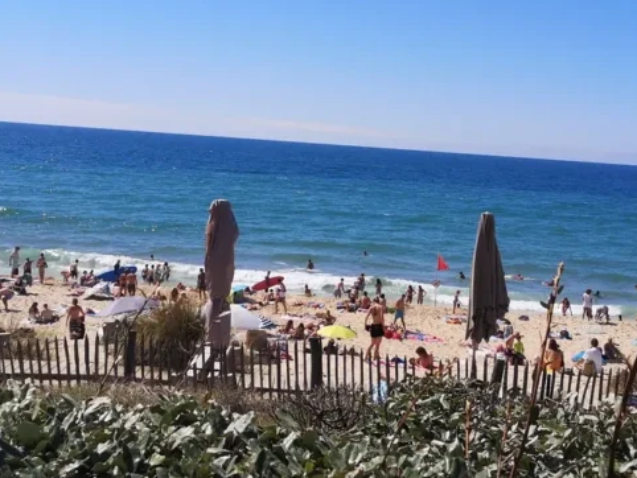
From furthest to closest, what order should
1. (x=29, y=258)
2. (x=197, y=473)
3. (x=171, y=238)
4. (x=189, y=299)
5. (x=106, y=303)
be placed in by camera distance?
(x=171, y=238) → (x=29, y=258) → (x=106, y=303) → (x=189, y=299) → (x=197, y=473)

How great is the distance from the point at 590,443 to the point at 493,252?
30.1 ft

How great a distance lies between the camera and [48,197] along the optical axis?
6495 centimetres

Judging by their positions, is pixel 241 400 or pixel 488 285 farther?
pixel 488 285

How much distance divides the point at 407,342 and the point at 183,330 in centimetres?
834

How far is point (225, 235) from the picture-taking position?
43.3ft

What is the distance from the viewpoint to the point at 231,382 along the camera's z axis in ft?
37.6

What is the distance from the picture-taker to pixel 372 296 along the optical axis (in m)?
32.6

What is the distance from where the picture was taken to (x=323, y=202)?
7148cm

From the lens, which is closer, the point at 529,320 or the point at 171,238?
the point at 529,320

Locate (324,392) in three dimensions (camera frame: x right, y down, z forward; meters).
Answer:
(0.06, 1.35, 8.03)

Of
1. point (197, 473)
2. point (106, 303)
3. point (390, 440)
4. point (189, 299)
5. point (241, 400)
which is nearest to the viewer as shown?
point (197, 473)

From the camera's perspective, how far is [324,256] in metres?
44.5

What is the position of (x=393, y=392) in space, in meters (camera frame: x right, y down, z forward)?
(0.39, 0.79, 4.71)

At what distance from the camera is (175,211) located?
60.4 metres

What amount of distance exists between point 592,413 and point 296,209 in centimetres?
6217

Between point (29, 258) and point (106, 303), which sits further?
point (29, 258)

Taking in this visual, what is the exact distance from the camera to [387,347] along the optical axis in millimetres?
21978

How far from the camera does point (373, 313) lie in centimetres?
2208

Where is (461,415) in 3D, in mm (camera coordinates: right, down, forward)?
(630, 768, 3971)

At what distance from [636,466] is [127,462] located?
1.71 metres

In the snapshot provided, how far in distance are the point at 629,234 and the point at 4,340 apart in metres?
55.0

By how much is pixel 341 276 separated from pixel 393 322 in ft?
45.5
